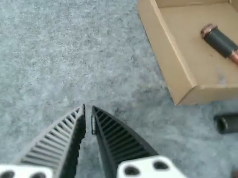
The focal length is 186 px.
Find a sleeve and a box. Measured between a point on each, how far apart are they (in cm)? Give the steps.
Sleeve: at (226, 123), depth ≈ 15.9 cm
Box: at (167, 59), depth ≈ 16.9 cm
Offset across the image ≈ 7.3 cm
Depth offset = 16.9 - 15.9 = 1.0 cm
Distance = √(offset across the image² + depth offset²) = √(7.3² + 1.0²) = 7.4 cm
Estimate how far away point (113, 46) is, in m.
0.201
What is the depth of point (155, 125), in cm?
16.3
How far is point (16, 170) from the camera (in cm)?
7.2
